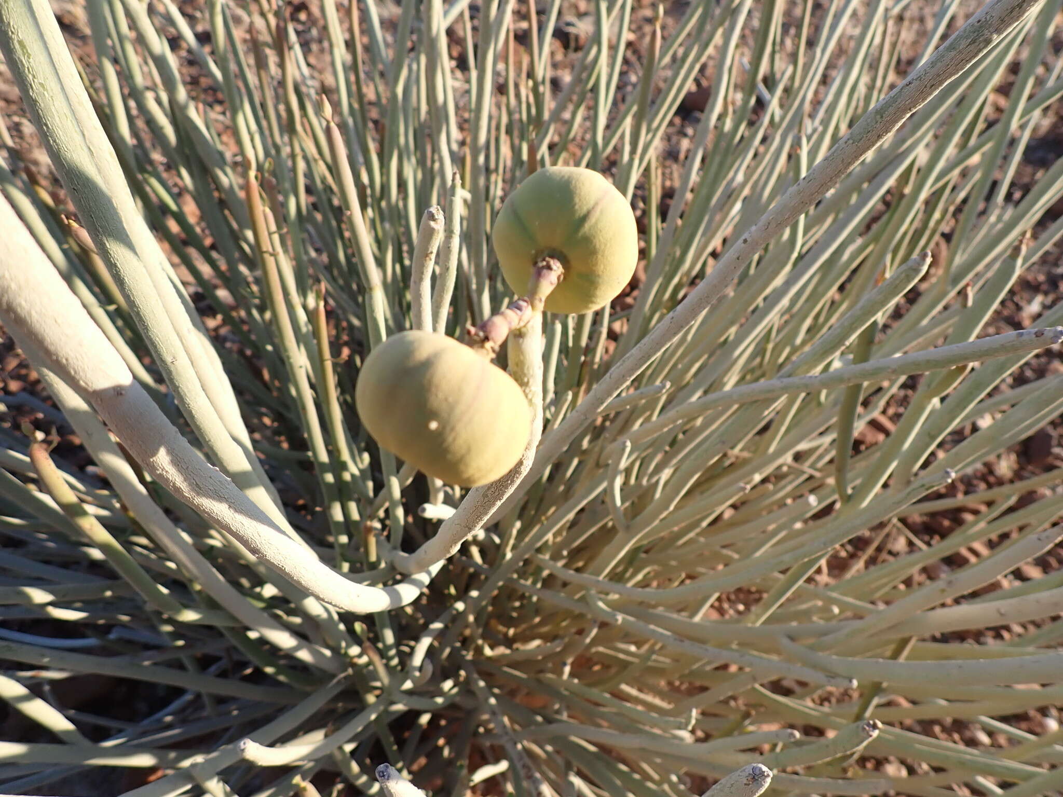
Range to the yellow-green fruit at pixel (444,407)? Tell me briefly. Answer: 13.9 centimetres, roughly.
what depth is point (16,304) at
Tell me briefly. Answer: Approximately 14.6 centimetres.
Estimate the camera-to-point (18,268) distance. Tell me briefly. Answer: It's about 14.4 centimetres away.
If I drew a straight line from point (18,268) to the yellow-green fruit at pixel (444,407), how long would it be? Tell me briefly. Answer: I'd say 6.2 centimetres.
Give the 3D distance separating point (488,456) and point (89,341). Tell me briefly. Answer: Approximately 6.2 centimetres.
